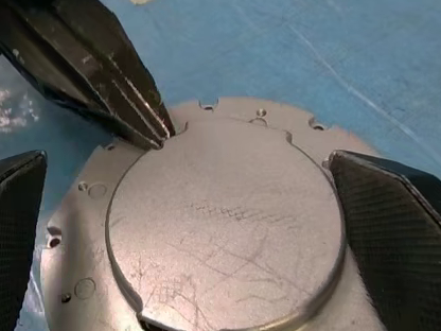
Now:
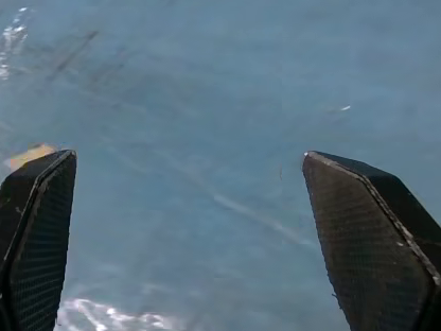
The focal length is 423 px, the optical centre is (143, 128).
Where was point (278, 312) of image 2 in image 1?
hidden
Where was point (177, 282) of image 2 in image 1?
hidden
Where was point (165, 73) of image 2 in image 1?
out of view
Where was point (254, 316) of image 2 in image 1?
hidden
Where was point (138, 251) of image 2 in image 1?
hidden
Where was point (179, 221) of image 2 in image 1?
[298, 92]
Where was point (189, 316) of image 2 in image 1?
hidden
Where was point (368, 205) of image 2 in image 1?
on the gripper
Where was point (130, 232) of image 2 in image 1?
[241, 85]
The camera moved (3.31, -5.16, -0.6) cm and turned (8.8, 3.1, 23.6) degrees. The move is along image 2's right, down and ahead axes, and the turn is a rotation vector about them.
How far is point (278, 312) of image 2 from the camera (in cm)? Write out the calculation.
Match in image 1: hidden, so can't triangulate
Estimated depth: about 14.5 cm
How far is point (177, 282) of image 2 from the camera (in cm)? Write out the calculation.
Match in image 1: hidden, so can't triangulate
Estimated depth: about 16.6 cm
